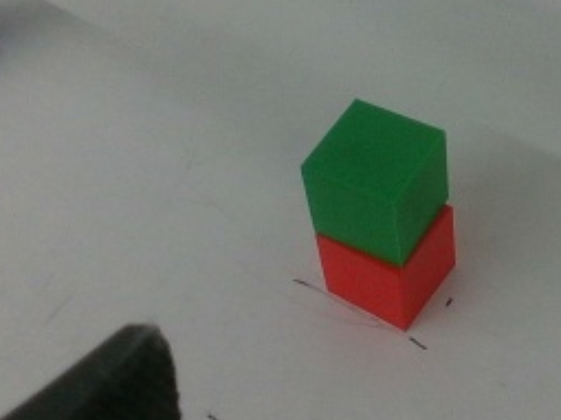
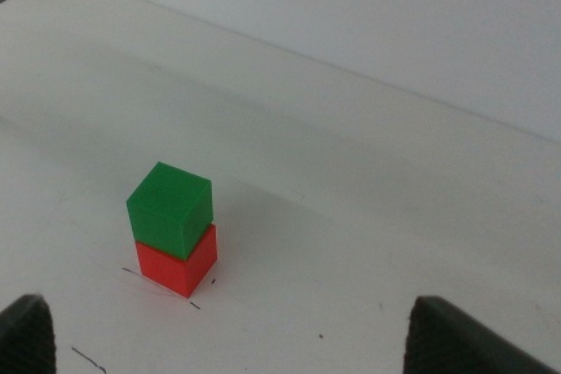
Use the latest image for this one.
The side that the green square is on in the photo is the left.
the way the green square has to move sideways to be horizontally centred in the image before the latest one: left.
